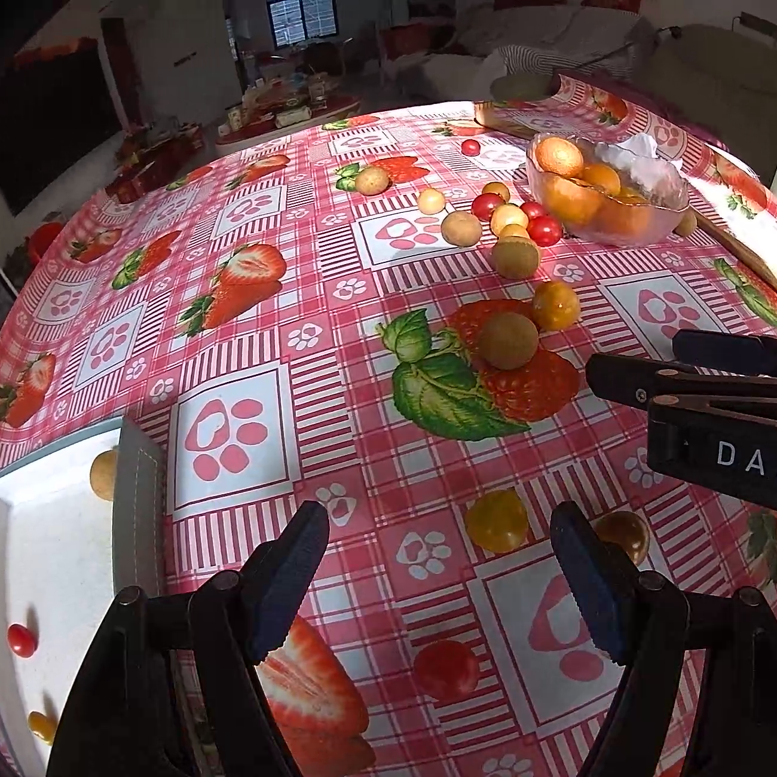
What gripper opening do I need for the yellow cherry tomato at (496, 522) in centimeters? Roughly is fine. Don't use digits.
Two centimetres.
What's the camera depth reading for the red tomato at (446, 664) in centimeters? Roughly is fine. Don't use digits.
Nine centimetres.
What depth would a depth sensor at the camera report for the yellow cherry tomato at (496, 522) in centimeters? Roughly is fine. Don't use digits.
Twelve centimetres.
